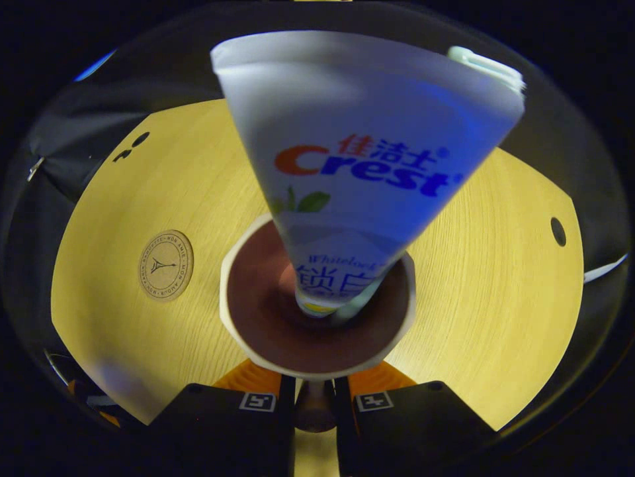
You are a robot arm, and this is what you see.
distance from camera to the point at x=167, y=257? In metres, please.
The point at x=167, y=257 sits about 0.203 meters away.
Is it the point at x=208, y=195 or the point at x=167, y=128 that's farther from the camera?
That would be the point at x=167, y=128.
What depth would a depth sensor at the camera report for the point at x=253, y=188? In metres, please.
The camera is 0.227 meters from the point at x=253, y=188.
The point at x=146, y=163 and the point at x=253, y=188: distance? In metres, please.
approx 0.264 meters
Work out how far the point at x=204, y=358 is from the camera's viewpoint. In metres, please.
About 0.161 meters from the camera.
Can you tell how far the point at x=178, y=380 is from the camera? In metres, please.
I'd say 0.148 meters.
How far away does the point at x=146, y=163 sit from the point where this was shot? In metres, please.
Roughly 0.273 meters from the viewpoint.
